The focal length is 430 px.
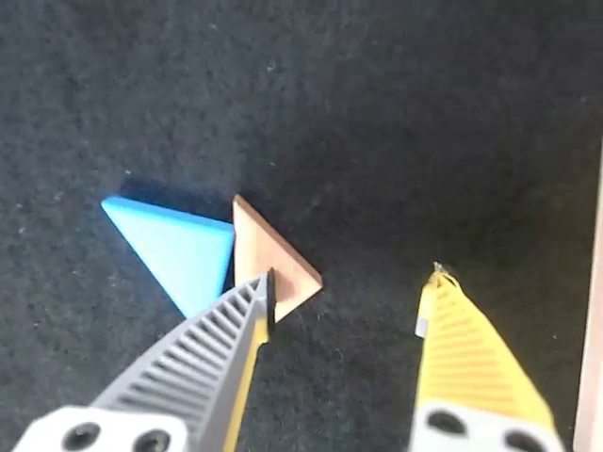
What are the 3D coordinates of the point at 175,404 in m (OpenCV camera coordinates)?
(-0.021, 0.034, 0.079)

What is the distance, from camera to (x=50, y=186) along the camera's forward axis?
114 millimetres

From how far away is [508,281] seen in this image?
0.414 feet

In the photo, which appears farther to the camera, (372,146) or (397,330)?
(397,330)

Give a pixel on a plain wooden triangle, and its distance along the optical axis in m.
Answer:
[284, 265], 0.119 m

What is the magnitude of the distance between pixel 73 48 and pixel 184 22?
27 mm

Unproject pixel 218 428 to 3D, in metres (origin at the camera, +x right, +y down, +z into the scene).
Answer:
(-0.014, 0.038, 0.079)

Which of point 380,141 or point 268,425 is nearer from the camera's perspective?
point 380,141

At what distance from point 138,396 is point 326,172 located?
67mm

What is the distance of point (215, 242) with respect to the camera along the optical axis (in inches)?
4.43

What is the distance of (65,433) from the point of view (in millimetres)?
69

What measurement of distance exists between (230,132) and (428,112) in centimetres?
5.0

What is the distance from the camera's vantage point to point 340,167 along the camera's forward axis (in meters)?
0.112

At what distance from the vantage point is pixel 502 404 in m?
0.078

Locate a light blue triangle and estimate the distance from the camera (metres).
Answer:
[177,247], 0.113 metres

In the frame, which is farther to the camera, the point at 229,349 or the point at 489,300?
the point at 489,300

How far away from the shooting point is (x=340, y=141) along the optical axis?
0.109 meters

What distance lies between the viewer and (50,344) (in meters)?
0.134

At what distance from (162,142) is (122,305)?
52 millimetres
